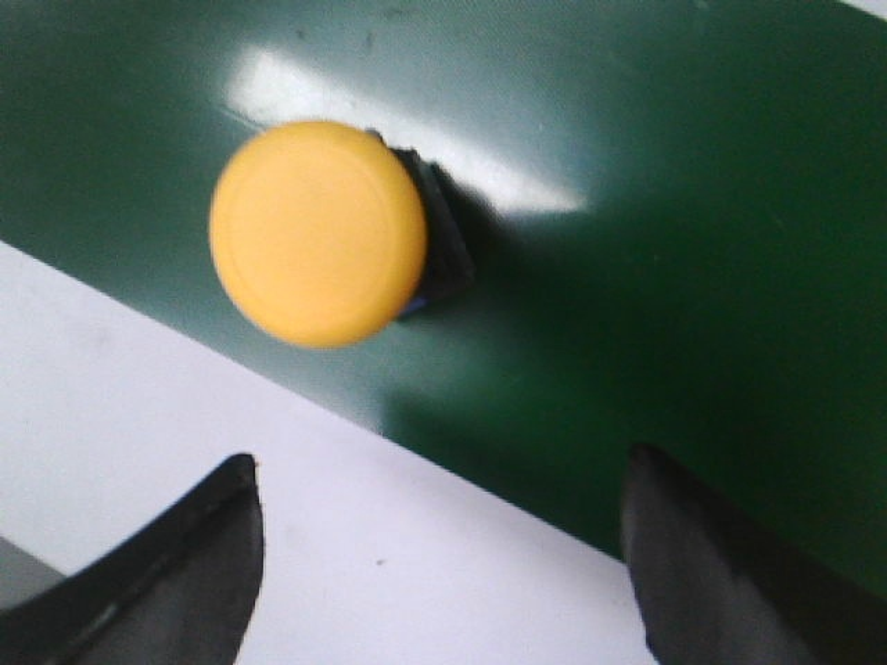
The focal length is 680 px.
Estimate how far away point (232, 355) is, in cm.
19.9
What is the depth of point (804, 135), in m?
0.166
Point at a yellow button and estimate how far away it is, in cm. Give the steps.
Pixel: (319, 241)
Edges: (318, 122), (318, 347)
Apparent size = 347 - 122 = 225 px
Physical size: about 3.9 cm
Distance from the camera = focal length * physical size / apparent size = 680 * 3.9 / 225 = 11.8 cm
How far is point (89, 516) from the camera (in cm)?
26.6
